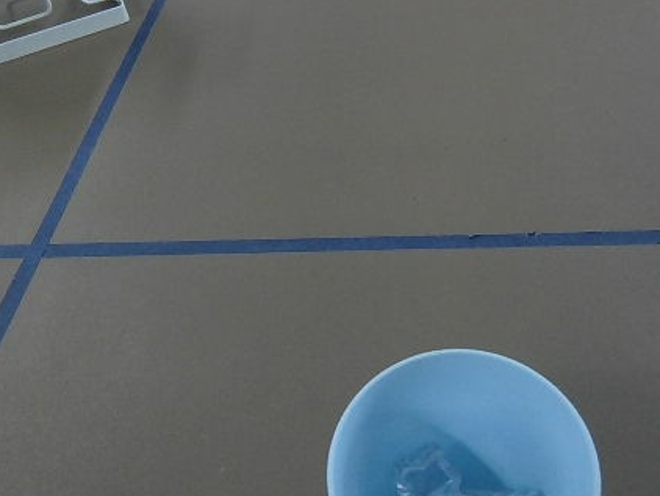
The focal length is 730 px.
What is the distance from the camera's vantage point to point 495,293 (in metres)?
0.351

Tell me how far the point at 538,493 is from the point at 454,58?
32.4 centimetres

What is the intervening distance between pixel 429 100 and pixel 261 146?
111mm

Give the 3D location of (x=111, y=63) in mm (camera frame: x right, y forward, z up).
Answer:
(-156, 534, 133)

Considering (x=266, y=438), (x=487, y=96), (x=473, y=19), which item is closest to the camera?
(x=266, y=438)

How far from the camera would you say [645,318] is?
0.330 meters

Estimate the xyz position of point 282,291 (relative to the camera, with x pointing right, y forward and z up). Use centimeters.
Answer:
(-2.4, 37.0, -2.2)

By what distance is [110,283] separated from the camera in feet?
1.275

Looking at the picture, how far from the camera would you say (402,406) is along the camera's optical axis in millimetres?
241

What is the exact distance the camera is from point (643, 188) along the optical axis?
1.267 ft

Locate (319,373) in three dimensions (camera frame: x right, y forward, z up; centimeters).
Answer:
(-0.4, 33.5, -5.7)

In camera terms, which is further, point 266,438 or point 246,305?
point 246,305

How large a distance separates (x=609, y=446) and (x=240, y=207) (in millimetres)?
231

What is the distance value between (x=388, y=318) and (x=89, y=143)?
238mm

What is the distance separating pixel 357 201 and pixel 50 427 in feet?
0.616

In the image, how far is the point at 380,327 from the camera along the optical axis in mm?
347

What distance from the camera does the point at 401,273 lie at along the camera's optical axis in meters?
0.368

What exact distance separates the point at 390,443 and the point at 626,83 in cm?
31.4

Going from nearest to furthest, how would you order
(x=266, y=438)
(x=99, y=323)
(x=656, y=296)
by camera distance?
(x=266, y=438) < (x=656, y=296) < (x=99, y=323)

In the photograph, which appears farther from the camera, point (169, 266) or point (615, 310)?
point (169, 266)

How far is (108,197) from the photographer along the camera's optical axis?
435 mm

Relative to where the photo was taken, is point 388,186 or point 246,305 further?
point 388,186

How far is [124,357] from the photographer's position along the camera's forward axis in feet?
1.166
